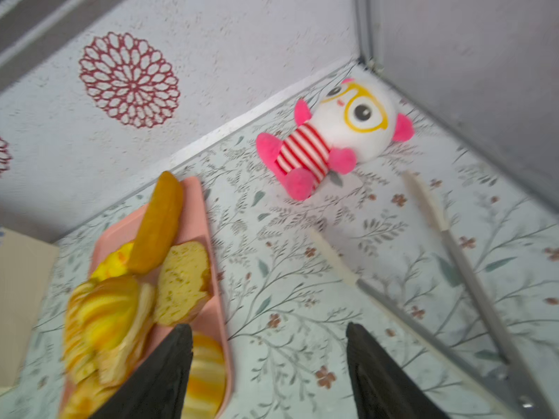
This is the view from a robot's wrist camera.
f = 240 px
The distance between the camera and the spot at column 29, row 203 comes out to 54.7 centimeters.
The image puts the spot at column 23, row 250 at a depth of 49.4 centimeters.
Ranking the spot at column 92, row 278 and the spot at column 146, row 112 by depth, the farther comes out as the spot at column 146, row 112.
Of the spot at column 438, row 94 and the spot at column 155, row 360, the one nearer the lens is the spot at column 155, row 360.
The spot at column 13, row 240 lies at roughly 48.6 centimeters from the camera.
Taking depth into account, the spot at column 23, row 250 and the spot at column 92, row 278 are 25.9 centimeters apart.
